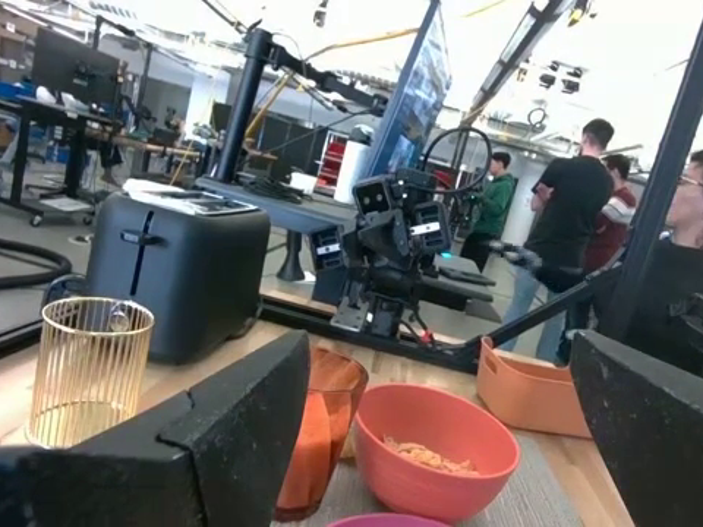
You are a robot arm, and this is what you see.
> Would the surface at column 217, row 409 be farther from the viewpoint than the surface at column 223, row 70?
No.
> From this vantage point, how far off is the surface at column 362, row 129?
~1.42 meters.
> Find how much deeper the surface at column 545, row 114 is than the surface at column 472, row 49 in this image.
~0.76 meters.
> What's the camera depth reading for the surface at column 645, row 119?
~4.39 meters.
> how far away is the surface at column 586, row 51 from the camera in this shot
~4.36 meters.
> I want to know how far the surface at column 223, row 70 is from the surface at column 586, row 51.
~3.54 meters.
